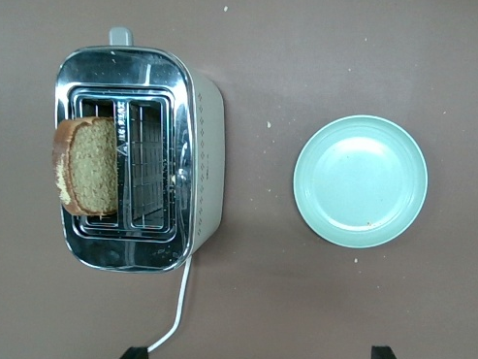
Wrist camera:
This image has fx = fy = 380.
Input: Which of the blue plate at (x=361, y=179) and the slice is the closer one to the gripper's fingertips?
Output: the slice
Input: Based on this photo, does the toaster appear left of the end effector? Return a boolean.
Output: true
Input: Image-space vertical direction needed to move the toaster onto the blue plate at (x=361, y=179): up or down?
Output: down
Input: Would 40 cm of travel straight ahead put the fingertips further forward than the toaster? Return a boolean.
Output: true
